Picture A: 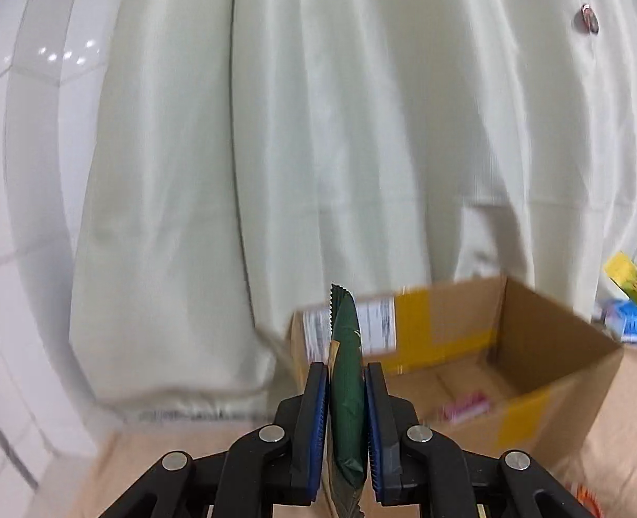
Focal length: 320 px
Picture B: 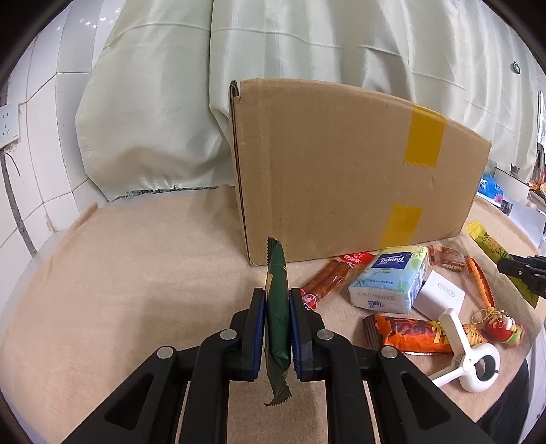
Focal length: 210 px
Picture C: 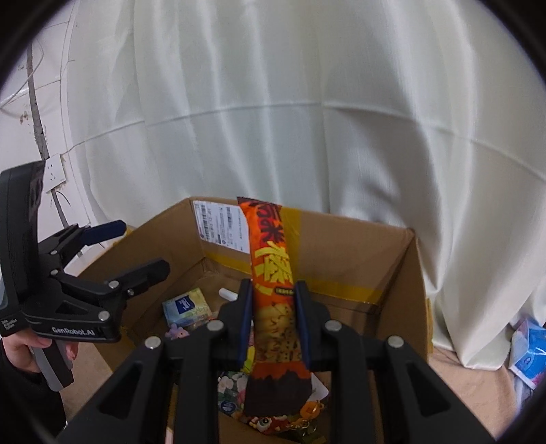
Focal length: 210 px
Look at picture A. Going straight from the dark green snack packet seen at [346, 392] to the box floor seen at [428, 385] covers 430 mm.
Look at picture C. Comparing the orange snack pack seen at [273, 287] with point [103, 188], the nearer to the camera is the orange snack pack seen at [273, 287].
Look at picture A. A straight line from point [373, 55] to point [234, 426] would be 595 mm long.
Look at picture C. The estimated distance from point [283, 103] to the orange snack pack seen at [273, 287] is 199 mm.
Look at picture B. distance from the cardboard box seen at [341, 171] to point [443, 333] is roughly 172 mm
